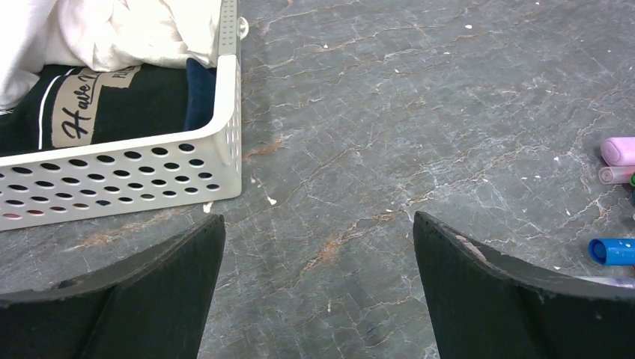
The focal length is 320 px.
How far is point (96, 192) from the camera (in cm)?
20.2
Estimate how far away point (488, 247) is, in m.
0.10
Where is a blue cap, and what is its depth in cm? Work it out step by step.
Position in the image: (612, 250)
Edges: (611, 238), (611, 265)
Size in the image = 265 - 238 = 27 px
Real size ≈ 1.6 cm
Depth = focal length * real size / size in the image = 320 * 1.6 / 27 = 19.0 cm
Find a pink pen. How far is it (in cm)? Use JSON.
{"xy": [618, 146], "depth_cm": 23.6}
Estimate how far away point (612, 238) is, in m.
0.22
